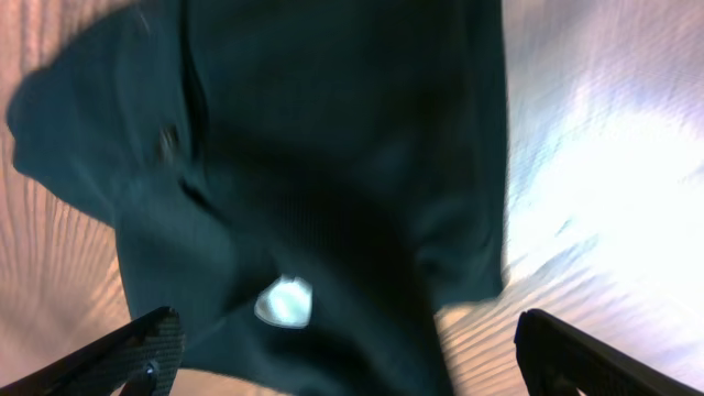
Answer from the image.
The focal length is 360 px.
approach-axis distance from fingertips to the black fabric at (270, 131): 0.11 m
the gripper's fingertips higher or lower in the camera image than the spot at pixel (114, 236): lower
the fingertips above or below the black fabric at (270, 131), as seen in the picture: below
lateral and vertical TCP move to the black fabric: left: 0.04 m, then up: 0.03 m
